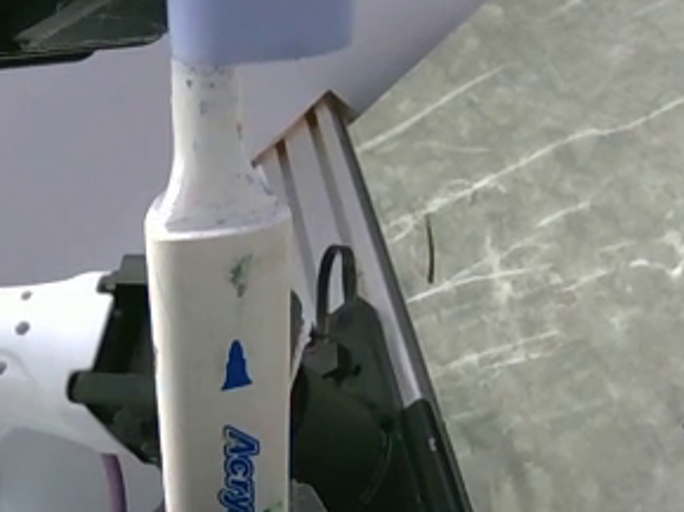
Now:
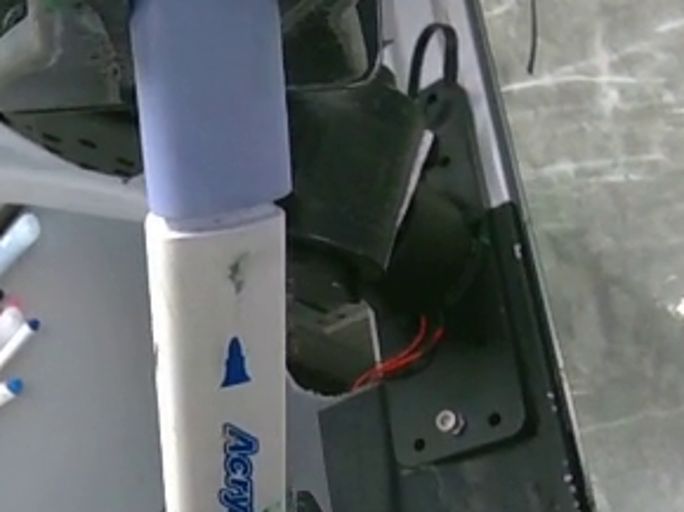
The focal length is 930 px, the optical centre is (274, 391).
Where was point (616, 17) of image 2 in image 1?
[501, 222]
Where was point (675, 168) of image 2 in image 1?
[571, 340]
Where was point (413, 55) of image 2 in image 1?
[320, 273]
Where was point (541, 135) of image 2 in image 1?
[445, 334]
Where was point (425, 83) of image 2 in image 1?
[339, 308]
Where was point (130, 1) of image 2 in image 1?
moved
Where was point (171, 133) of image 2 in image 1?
moved
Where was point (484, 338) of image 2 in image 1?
out of view
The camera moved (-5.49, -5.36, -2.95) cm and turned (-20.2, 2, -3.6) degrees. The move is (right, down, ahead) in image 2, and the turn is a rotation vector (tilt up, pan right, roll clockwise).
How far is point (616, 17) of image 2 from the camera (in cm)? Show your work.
In image 1: (501, 222)
Lens distortion: small
Without the rotation = (501, 222) rotated by (20.2, -2, 3.6) degrees = (518, -136)
Shift in y = -136 - 17 = -153 px
Pixels from centre = -136 - 391 = -527 px
Depth = (focal length * move down - pixels from centre * move ahead) / shift = (930 * (-5.36) - (-527) * (-2.95)) / (-153) = (-4984.8 - 1554.65) / (-153) = -6539.45 / (-153) = 42.7 cm
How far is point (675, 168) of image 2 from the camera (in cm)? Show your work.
In image 1: (571, 340)
Lens distortion: small
Without the rotation = (571, 340) rotated by (20.2, -2, 3.6) degrees = (572, 13)
Shift in y = 13 - 168 = -155 px
Pixels from centre = 13 - 391 = -378 px
Depth = (focal length * move down - pixels from centre * move ahead) / shift = (930 * (-5.36) - (-378) * (-2.95)) / (-155) = (-4984.8 - 1115.1) / (-155) = -6099.9 / (-155) = 39.4 cm
